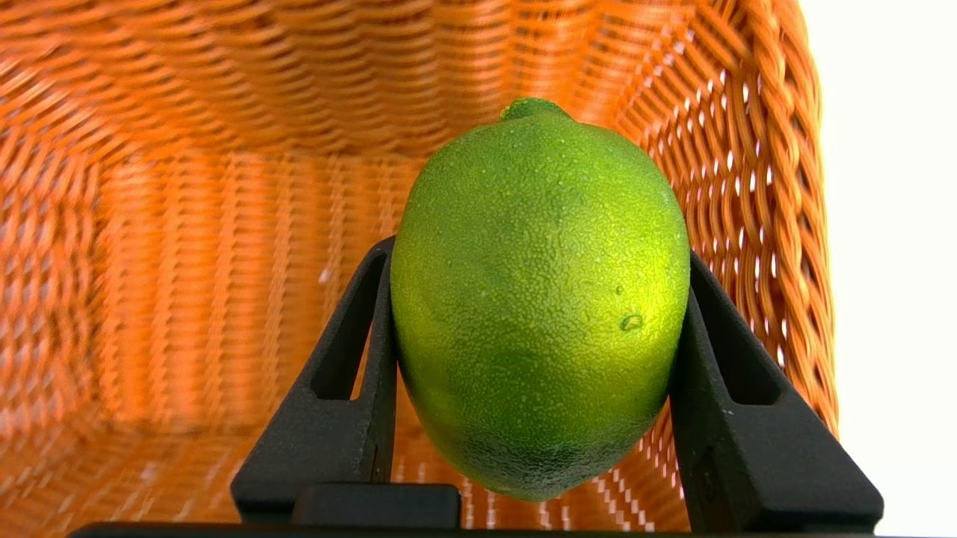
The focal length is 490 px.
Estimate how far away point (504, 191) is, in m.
0.090
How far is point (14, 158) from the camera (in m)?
0.182
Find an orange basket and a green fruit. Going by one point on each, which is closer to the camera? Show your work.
Orange basket: pixel (224, 125), depth ≈ 19.5 cm
Green fruit: pixel (543, 258), depth ≈ 8.6 cm
Compare the depths: 8.6 < 19.5
Answer: green fruit
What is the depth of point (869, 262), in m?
0.233
